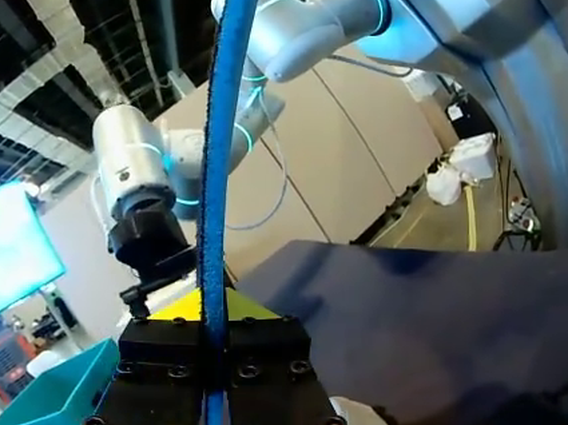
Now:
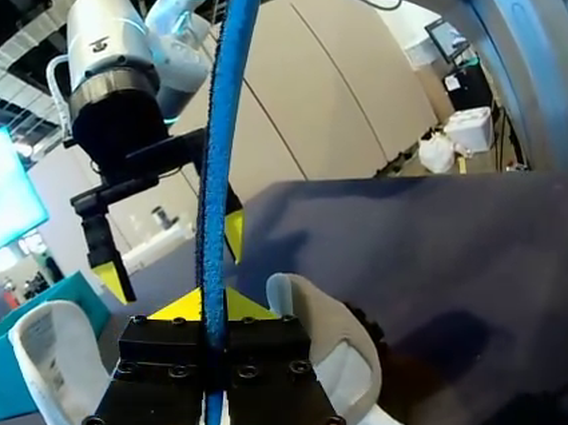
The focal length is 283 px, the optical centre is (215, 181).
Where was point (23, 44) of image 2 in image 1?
[28, 85]
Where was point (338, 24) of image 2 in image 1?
[341, 63]
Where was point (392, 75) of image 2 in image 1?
[395, 109]
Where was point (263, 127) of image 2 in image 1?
[273, 173]
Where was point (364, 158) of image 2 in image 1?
[373, 197]
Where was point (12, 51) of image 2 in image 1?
[18, 91]
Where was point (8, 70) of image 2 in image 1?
[14, 109]
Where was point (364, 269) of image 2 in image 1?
[383, 348]
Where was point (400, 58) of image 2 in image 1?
[402, 90]
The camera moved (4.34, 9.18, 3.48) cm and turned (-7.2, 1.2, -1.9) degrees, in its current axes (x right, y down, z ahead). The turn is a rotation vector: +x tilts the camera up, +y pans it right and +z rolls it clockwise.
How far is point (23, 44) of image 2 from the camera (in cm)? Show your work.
Match in image 1: (28, 85)
Lens distortion: too large to triangulate
Depth ≈ 378.2 cm
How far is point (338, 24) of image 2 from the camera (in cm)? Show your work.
Match in image 1: (341, 63)
Lens distortion: too large to triangulate
Depth ≈ 210.8 cm
